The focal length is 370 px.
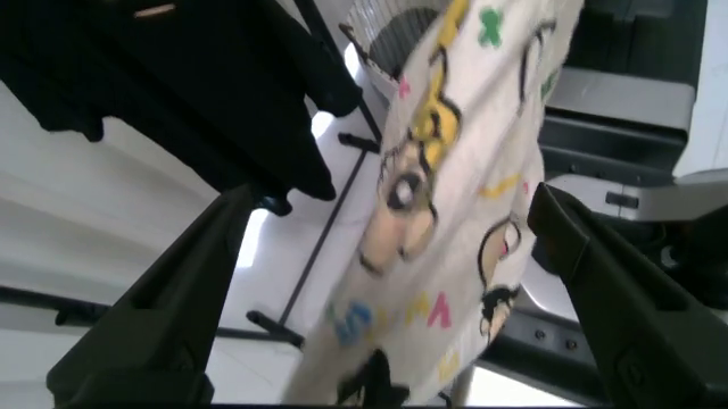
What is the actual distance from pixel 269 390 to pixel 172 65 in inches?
38.79

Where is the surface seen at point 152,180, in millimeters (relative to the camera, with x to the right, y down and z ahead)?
(-597, -69, 1064)

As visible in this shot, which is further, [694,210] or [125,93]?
[125,93]

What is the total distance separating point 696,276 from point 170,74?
2.180 ft

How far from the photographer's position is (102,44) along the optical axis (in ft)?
1.676

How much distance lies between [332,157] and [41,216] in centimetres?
87.2

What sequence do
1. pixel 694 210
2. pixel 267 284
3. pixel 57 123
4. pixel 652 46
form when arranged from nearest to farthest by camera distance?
1. pixel 694 210
2. pixel 652 46
3. pixel 57 123
4. pixel 267 284

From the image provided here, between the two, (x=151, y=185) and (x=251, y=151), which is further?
(x=151, y=185)

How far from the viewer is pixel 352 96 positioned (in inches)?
24.93

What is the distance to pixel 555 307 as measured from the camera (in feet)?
1.055

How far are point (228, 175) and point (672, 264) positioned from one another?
753 millimetres

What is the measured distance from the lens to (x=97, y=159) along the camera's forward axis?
3.027 feet

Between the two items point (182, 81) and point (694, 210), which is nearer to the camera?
point (694, 210)

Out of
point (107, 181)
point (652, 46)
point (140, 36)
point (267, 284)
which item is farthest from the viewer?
point (267, 284)

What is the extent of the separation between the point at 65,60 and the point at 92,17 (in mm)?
102

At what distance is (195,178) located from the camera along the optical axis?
3.885ft

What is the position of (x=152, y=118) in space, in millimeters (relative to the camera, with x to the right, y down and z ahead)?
(-362, -149, 644)

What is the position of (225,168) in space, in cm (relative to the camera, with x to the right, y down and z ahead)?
(-28.2, -7.4, 77.8)

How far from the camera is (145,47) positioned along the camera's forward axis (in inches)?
20.36

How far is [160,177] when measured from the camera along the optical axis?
1.085 m

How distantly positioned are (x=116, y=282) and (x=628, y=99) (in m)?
1.242

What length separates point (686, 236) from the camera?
29.2 cm

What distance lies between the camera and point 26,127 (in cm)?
78.6
